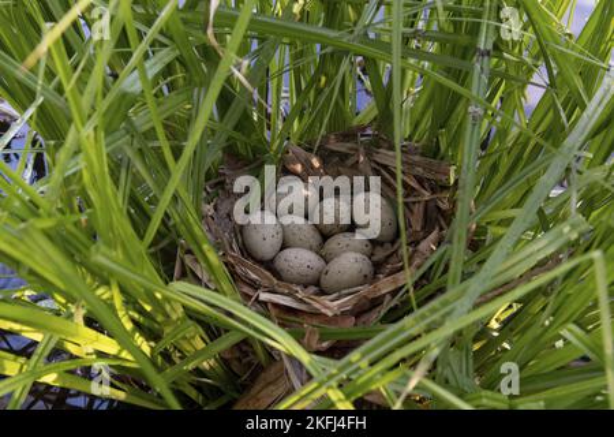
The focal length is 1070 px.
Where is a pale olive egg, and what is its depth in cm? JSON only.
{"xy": [299, 266], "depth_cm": 103.2}
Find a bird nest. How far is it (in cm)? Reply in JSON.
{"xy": [384, 258], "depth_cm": 105.0}
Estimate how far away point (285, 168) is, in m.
1.085
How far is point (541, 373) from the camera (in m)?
0.819
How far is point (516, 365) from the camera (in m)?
0.811
